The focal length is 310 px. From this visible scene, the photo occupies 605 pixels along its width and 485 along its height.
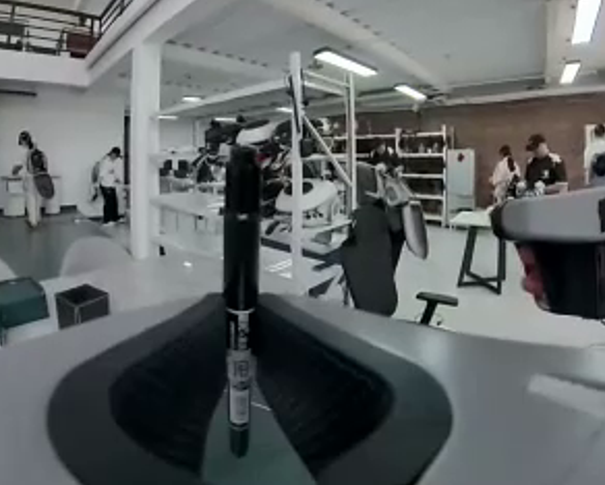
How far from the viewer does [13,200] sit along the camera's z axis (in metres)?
4.207

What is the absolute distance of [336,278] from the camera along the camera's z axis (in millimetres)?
2215

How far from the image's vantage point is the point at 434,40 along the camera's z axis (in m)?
3.506

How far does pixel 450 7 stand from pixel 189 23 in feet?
8.890

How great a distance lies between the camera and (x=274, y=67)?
4568 millimetres

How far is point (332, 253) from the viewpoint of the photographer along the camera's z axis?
2.740 m

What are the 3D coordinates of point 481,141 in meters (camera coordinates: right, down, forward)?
(3.625, -1.772, 5.775)

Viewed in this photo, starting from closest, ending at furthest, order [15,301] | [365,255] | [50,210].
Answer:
[15,301], [365,255], [50,210]

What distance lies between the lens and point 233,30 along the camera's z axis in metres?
3.020

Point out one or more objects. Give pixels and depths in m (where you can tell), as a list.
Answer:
- pen holder [79, 305]: 0.586 m
- black marker [241, 243]

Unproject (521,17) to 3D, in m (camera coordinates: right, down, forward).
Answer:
(2.650, -2.284, 2.689)

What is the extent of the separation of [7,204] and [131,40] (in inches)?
162.83

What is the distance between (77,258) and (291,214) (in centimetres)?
117.3

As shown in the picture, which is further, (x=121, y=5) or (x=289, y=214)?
(x=121, y=5)

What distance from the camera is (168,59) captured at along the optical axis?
3.361 meters

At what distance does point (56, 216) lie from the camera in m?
4.997

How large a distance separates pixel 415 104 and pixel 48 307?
6.551 meters

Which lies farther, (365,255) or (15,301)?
(365,255)
